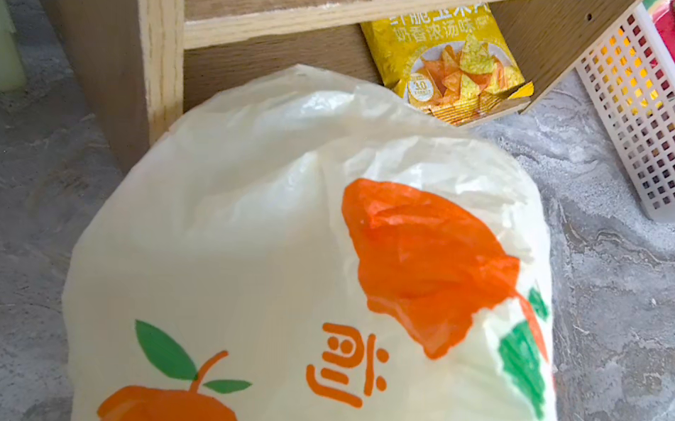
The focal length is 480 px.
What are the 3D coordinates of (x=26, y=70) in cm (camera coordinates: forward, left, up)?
(32.2, 16.6, 7.2)

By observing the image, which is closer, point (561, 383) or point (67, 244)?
point (67, 244)

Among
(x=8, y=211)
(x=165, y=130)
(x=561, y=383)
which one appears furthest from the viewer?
(x=561, y=383)

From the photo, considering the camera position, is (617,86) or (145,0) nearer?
(145,0)

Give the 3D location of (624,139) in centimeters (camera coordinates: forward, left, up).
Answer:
(42.0, -28.1, 6.7)

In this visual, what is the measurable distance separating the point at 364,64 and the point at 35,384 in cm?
25.8

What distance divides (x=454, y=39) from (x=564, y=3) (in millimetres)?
91

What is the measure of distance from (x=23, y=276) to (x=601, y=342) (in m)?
0.384

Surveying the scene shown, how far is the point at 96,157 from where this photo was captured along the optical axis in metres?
0.312

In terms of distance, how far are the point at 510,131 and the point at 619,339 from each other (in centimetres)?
19.8

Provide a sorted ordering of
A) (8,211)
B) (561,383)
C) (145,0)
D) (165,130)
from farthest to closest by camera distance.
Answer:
(561,383)
(8,211)
(165,130)
(145,0)

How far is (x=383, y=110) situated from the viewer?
6.32 inches

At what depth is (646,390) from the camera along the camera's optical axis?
1.150ft

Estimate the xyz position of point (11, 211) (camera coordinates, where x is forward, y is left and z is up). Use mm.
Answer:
(291, 159, -2)

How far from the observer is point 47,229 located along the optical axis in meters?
0.292

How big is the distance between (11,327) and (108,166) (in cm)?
9.0

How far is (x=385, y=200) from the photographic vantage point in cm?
13.2

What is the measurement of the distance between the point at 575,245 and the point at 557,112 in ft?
0.435

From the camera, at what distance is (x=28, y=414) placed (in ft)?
0.849

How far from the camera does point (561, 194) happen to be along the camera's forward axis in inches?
15.86

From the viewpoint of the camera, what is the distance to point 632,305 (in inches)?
14.90

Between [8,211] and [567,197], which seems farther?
[567,197]

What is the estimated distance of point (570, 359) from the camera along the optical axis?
342mm
